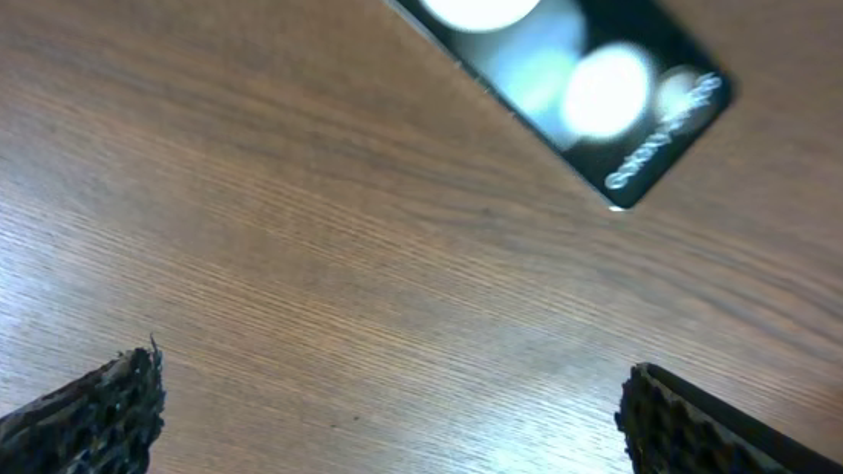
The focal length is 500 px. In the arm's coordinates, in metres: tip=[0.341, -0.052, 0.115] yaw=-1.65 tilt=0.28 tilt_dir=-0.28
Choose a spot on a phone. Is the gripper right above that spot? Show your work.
Phone: at (528, 3)
Where the gripper would land: (383, 238)
Offset right in the image ≈ 0.057 m
Offset up in the image ≈ 0.096 m
Image right, in the arm's axes = (cos(yaw), sin(yaw)) = (cos(-1.65), sin(-1.65)) = (-0.079, -0.997)
Image up, in the arm's axes = (-sin(yaw), cos(yaw)) = (0.997, -0.079)
Move = offset right × image right + offset up × image up = 0.057 × (-0.079, -0.997) + 0.096 × (0.997, -0.079) = (0.091, -0.064) m
New position = tip + move = (0.341, -0.052) + (0.091, -0.064) = (0.432, -0.116) m
Length of the move = √(0.091² + (-0.064)²) = 0.111 m
Lined up (within 0.02 m)? 0.111 ≥ 0.02, so no
